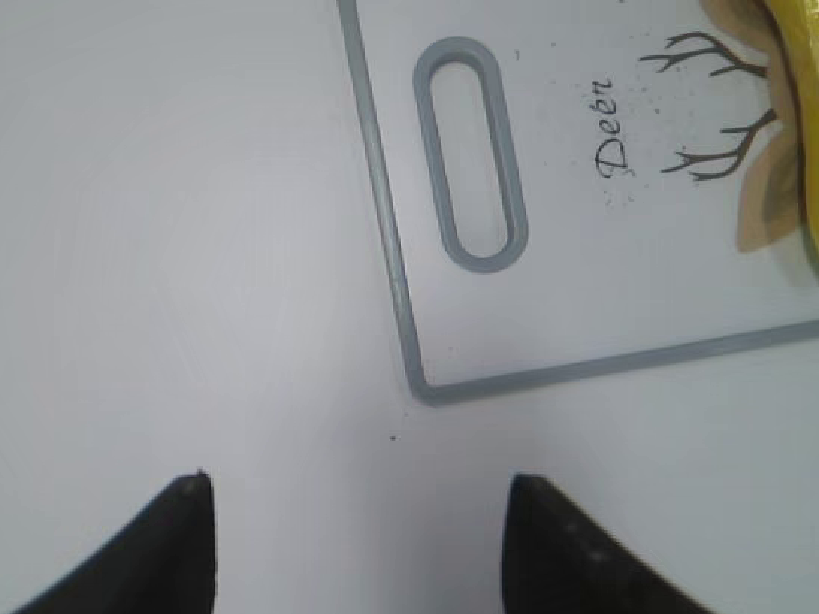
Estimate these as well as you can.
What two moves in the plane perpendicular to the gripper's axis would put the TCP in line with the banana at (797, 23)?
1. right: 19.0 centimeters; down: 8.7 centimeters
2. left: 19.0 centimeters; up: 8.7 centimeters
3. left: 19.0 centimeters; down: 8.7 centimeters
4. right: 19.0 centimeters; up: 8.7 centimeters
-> 4
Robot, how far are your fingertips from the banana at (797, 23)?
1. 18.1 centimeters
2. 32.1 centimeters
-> 2
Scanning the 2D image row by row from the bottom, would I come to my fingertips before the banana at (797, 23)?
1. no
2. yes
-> 2
